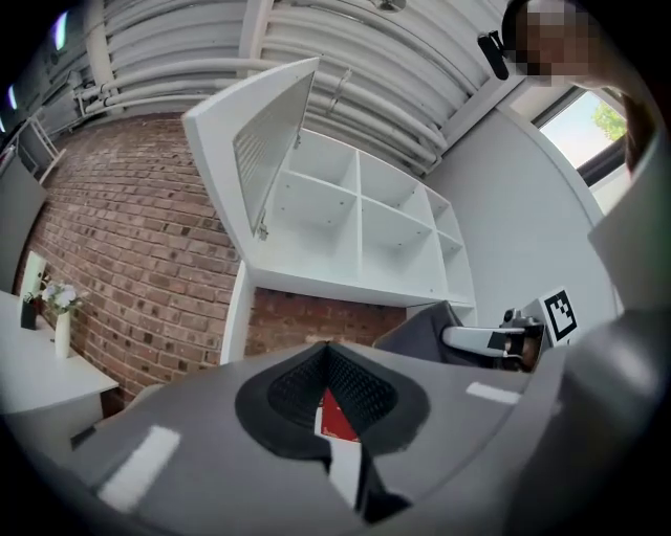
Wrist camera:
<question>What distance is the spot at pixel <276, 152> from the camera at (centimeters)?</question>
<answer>29.4 centimeters</answer>
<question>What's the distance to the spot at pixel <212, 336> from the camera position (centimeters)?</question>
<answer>47.6 centimeters</answer>
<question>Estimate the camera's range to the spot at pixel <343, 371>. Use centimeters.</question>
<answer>8.6 centimeters</answer>
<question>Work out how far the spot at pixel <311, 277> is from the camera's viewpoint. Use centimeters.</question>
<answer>36.7 centimeters</answer>
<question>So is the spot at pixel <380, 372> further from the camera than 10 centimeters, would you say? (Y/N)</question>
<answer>N</answer>
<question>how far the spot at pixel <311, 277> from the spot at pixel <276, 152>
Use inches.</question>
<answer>11.8 inches</answer>
